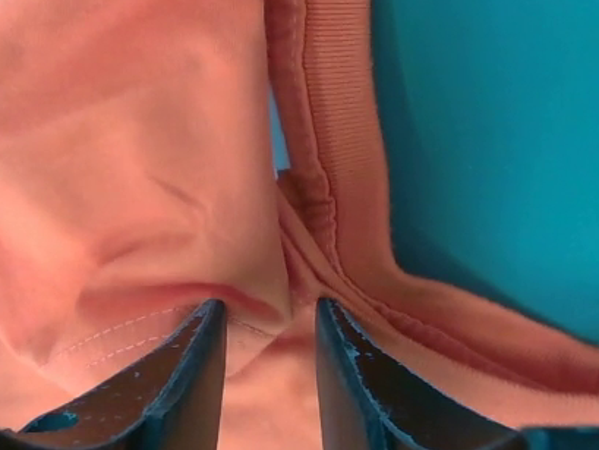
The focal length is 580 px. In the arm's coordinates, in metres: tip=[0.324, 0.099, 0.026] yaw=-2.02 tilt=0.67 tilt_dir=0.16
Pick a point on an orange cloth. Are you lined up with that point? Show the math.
Orange cloth: at (51, 50)
Where the gripper would land if lowered vertically: (269, 310)
Error right in the image ~ -0.046 m
Error up in the image ~ 0.063 m
Image right, in the arm's axes = (cos(yaw), sin(yaw)) = (cos(-2.02), sin(-2.02)) = (-0.434, -0.901)
Image up, in the arm's axes = (-sin(yaw), cos(yaw)) = (0.901, -0.434)
Move = error right * image right + error up * image up = -0.046 * (-0.434, -0.901) + 0.063 * (0.901, -0.434) = (0.077, 0.014) m
Goal = tip + move = (0.324, 0.099) + (0.077, 0.014) = (0.401, 0.113) m
Length of the move = sqrt(0.077**2 + 0.014**2) = 0.078 m
Lined up (within 0.02 m)? 0.078 >= 0.02, so no
